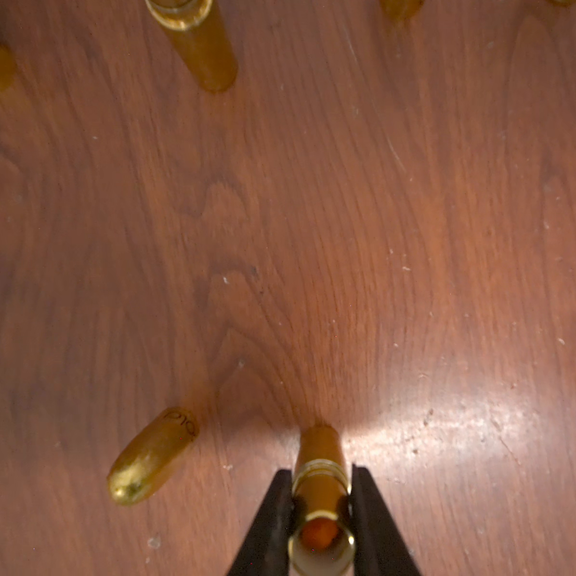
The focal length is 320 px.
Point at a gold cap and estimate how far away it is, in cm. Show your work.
Pixel: (151, 455)
Endpoints: (132, 439), (171, 473)
Span in the image = sqrt((171 - 132)^2 + (473 - 439)^2) = 52 px
Real span ≈ 1.7 cm
Depth = focal length * real span / span in the image = 320 * 1.7 / 52 = 10.5 cm
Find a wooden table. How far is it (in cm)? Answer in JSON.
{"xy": [419, 223], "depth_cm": 13.3}
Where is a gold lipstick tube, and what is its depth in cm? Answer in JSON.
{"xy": [319, 504], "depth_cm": 7.7}
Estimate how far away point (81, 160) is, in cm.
13.0
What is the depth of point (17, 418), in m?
0.136
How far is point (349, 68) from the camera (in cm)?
12.9
